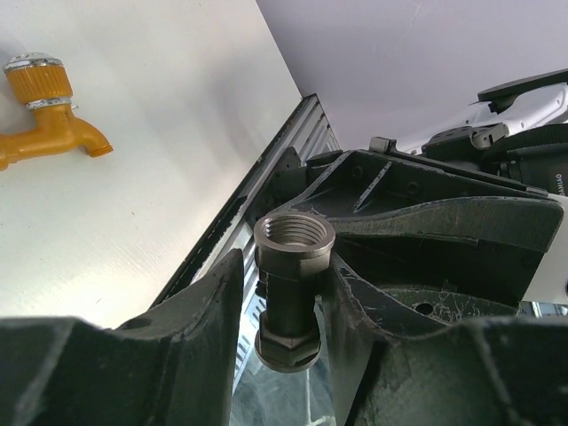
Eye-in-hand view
Q: I want to know how far the surface at (529,71) is from the camera. (in centimeters)
A: 61
Q: The surface at (4,217) and the grey metal fitting located at (292,283): which one is nearer to the camera?
A: grey metal fitting located at (292,283)
Q: Which one is less deep in the scene, the surface at (315,392) or the surface at (337,109)?
A: surface at (315,392)
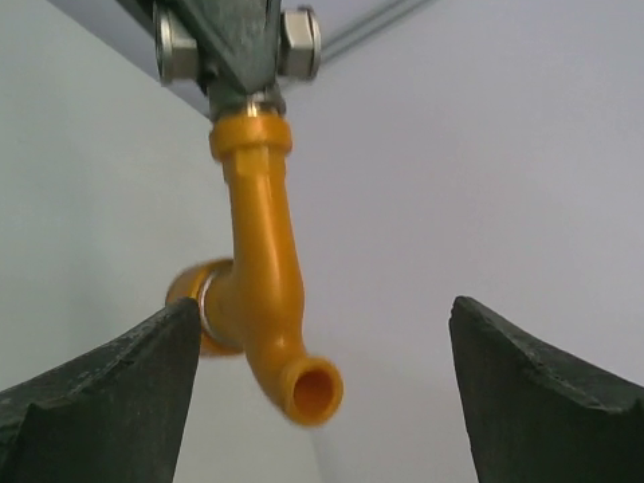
Q: I want to know how far the orange tap located at (262,263) is from the camera. (in centimeters)
A: 16
Q: The surface at (209,431) and the surface at (278,436): which one is nearer to the camera?
A: surface at (209,431)
Q: Which one is less deep in the scene, the surface at (24,31) or the surface at (262,146)?
A: surface at (262,146)
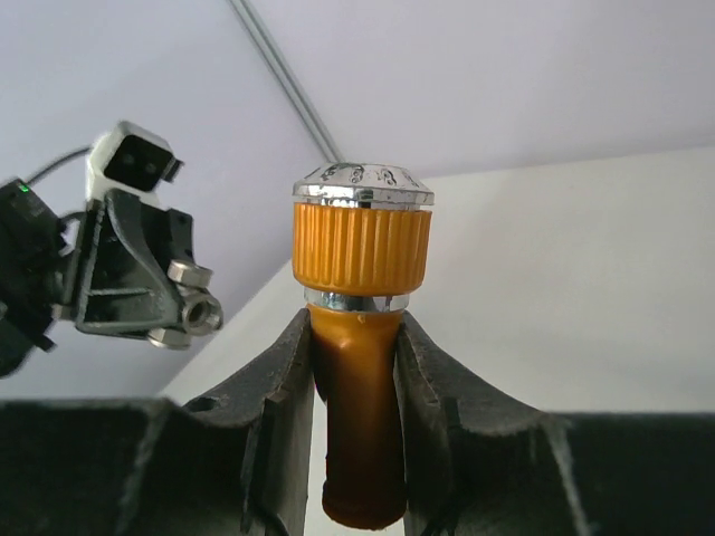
Q: I want to know how far the surface at (431,70) is from the camera. (in centimeters)
A: 71
Q: The surface at (608,180) and the orange tap located at (361,240): which one is nearer to the camera?
A: orange tap located at (361,240)
Q: Which one is less deep in the scene, the surface at (191,72) or the surface at (612,182)?
A: surface at (612,182)
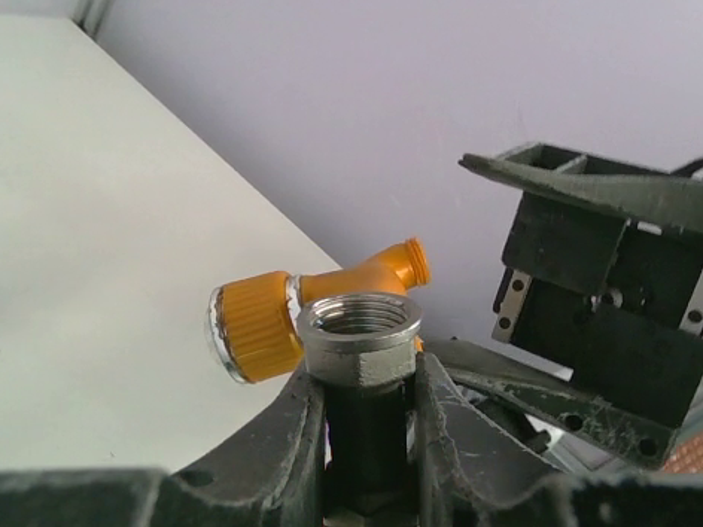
Q: I want to know how far the surface at (550,316) is from the camera. (in centimeters)
A: 27
Q: The grey metal threaded fitting located at (361,337) and the surface at (586,407): which one is nearer to the camera?
A: grey metal threaded fitting located at (361,337)
Q: Which one is less deep in the scene, the surface at (78,304) or the orange tap located at (261,328)?
A: orange tap located at (261,328)
